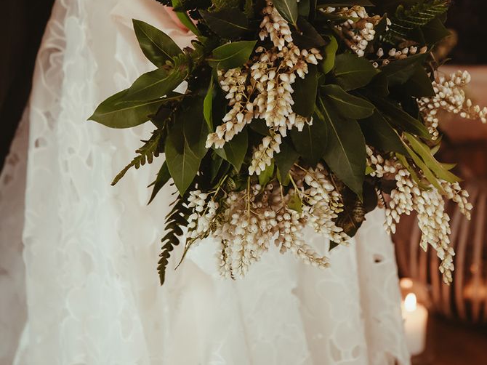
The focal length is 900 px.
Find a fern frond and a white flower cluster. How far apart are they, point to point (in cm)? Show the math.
Fern frond: pixel (172, 233), depth ≈ 85.3 cm
White flower cluster: pixel (265, 89), depth ≈ 80.1 cm
Difference in the image plane ≈ 16.2 cm
Depth difference = 85.3 - 80.1 = 5.2 cm
Total distance = sqrt(difference in the image plane^2 + depth difference^2) = sqrt(16.2^2 + 5.2^2) = 17.0 cm
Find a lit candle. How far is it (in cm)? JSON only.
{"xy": [414, 323], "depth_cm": 142.7}
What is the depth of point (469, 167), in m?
1.53
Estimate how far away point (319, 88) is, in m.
0.82
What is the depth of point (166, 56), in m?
0.83
